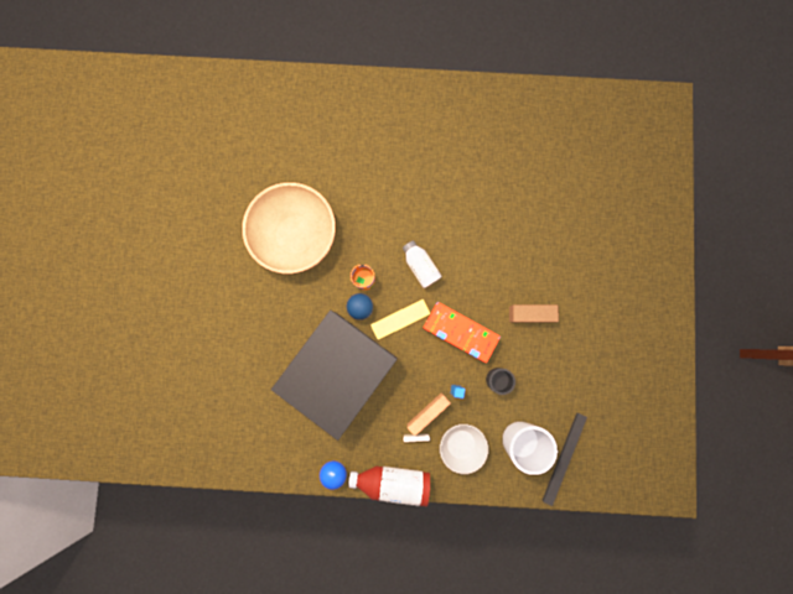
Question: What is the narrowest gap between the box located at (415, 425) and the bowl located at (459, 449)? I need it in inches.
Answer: 1.5 inches

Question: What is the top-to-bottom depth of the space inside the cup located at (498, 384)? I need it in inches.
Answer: 1.6 inches

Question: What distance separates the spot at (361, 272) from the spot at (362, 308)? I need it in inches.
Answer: 3.8 inches

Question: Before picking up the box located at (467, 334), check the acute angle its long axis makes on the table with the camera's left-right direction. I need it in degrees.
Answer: 29 deg

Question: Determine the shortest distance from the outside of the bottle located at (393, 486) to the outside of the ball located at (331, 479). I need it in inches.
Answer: 0.4 inches

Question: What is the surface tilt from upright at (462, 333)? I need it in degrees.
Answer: 90 deg

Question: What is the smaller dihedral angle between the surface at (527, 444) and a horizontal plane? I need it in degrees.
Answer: 1 deg

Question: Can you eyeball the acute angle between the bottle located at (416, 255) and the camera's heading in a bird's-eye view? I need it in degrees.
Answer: 31 deg

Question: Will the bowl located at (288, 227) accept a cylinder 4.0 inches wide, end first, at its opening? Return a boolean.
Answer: True

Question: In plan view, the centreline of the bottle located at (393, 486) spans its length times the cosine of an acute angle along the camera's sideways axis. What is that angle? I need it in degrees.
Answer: 7 deg

